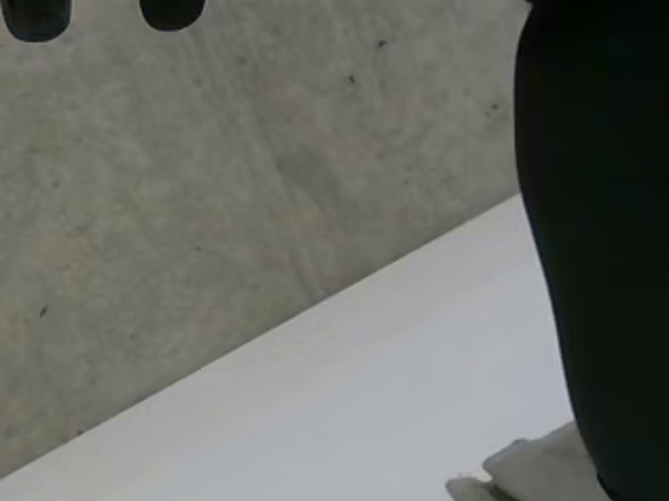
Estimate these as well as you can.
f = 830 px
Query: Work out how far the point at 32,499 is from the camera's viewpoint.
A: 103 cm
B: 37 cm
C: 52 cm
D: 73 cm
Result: C
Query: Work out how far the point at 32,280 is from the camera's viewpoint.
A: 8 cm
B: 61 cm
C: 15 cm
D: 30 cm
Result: B
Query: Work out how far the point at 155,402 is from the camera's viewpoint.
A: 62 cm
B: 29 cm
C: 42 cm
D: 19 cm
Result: A
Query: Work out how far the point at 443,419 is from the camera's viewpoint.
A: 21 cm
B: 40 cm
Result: B
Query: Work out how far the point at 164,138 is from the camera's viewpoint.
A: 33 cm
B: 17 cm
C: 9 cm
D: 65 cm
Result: D
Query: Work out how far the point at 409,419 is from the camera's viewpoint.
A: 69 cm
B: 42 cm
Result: B
